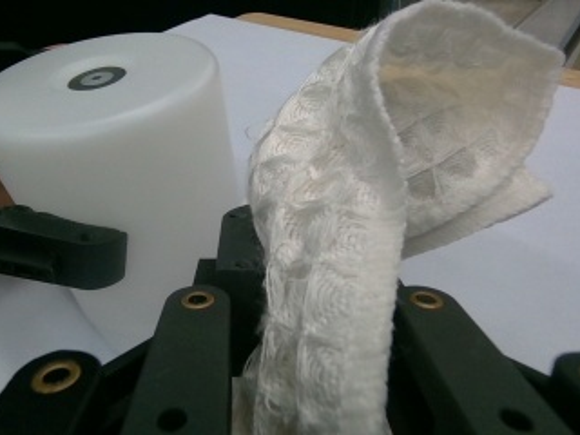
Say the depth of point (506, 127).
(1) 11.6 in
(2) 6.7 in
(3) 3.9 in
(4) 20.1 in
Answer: (3)
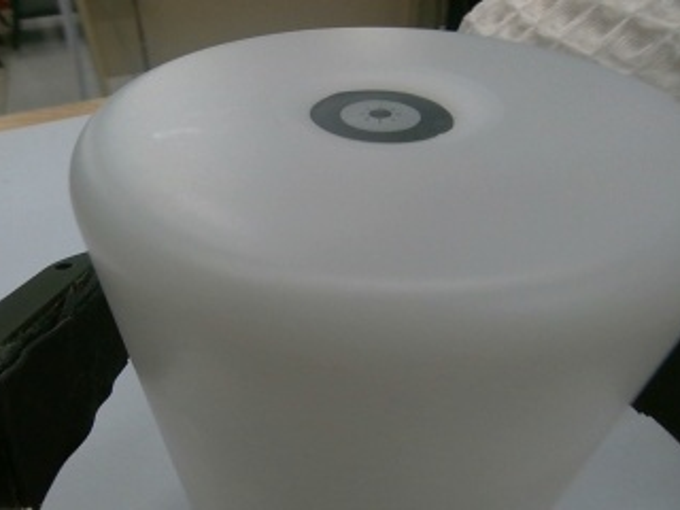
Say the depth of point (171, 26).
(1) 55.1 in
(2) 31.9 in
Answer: (1)
